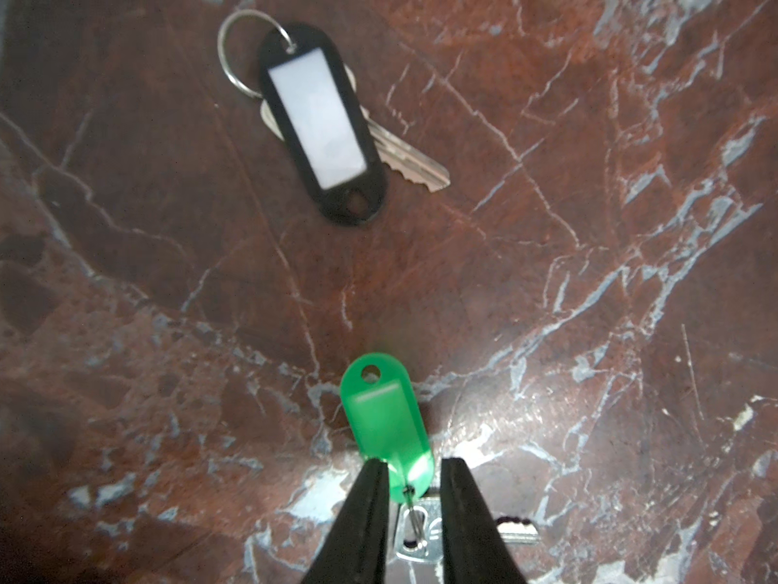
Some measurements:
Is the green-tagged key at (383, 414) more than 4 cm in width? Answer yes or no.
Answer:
no
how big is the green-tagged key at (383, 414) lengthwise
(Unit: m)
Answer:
about 0.050 m
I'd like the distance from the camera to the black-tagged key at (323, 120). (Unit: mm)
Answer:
about 87 mm
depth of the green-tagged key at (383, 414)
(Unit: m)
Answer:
about 0.104 m
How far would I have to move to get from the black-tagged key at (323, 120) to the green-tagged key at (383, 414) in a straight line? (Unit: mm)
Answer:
about 82 mm
